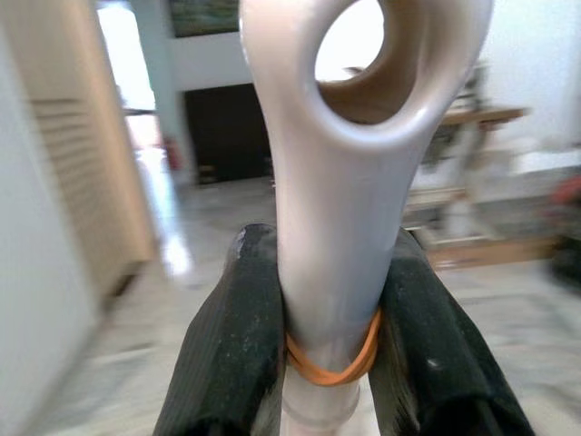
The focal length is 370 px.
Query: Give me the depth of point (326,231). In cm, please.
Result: 6 centimeters
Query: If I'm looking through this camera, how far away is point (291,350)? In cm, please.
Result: 7 centimeters
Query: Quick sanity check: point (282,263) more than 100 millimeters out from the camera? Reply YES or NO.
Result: NO
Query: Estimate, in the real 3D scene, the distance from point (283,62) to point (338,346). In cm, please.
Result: 5 centimeters
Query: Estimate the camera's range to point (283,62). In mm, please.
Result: 62 millimeters
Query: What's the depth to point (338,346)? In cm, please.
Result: 7 centimeters
